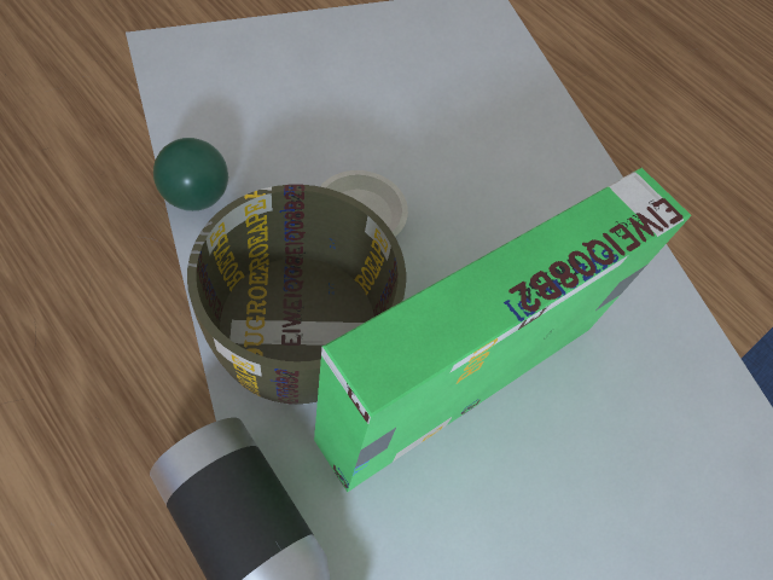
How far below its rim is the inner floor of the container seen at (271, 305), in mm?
53 mm
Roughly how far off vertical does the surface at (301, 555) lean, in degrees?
55°
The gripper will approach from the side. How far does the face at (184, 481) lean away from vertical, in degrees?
59°
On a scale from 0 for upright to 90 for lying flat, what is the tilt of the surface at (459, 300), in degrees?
90°
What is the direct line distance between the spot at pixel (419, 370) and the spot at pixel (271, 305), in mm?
143 mm
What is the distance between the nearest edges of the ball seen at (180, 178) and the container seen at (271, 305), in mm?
36 mm
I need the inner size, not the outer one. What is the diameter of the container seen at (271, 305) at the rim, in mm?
90 mm
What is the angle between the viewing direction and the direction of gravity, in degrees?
31°
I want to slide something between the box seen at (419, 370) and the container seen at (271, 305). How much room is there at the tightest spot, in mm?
8 mm
